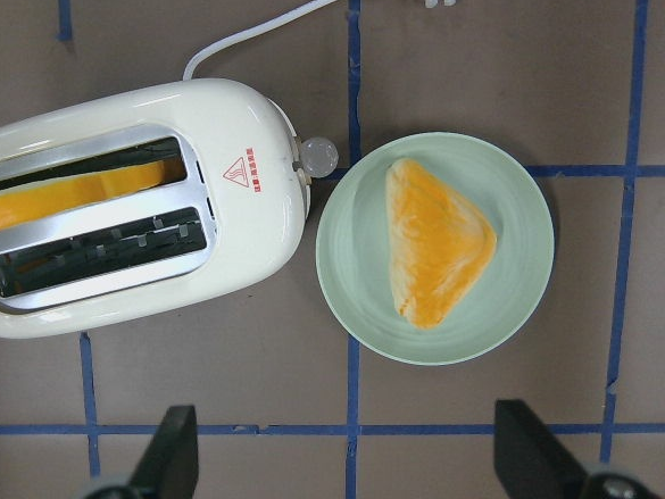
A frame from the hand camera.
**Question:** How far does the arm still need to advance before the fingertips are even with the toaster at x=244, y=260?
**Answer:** Around 0.148 metres to go.

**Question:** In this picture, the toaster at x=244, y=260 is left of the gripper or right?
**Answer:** The answer is left.

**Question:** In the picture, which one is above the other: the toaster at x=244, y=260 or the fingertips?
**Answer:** In the picture, the toaster at x=244, y=260 is above the fingertips.

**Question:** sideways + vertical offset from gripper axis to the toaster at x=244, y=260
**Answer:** Go 0.046 metres to the left and 0.022 metres up.

